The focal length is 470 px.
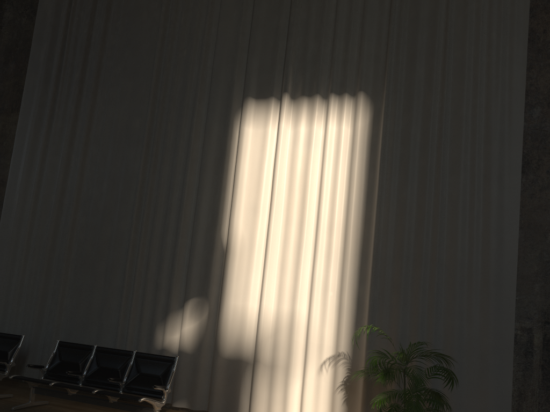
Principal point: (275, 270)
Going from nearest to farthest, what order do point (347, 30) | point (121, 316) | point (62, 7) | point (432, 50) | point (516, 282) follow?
point (516, 282), point (432, 50), point (347, 30), point (121, 316), point (62, 7)

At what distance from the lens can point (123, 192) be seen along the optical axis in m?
7.11

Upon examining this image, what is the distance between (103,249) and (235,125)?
2.70 metres

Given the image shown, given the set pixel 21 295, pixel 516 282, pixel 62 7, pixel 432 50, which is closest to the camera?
pixel 516 282

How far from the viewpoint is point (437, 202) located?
5641 millimetres

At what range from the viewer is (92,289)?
7065 millimetres

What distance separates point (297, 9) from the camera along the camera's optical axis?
6.56m

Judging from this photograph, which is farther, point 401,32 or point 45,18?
point 45,18

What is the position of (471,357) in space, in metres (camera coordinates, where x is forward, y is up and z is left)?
(5.37, -0.99, -2.23)

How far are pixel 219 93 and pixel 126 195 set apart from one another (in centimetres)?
204

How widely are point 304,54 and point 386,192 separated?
2.29 metres

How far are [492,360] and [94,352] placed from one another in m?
4.81

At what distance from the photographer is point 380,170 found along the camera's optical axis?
19.3 ft

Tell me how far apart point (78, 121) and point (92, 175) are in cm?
102

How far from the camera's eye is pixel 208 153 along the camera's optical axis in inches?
265

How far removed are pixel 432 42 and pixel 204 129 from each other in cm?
326

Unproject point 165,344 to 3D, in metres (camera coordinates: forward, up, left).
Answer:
(6.53, -1.04, 1.52)

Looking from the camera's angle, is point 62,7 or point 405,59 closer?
point 405,59

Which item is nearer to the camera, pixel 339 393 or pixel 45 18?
pixel 339 393

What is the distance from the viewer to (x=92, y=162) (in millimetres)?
7387

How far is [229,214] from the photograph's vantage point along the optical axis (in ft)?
21.7

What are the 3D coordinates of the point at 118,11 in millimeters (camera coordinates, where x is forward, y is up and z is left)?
(7640, 4185, 2526)

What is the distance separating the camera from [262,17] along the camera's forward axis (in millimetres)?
6762
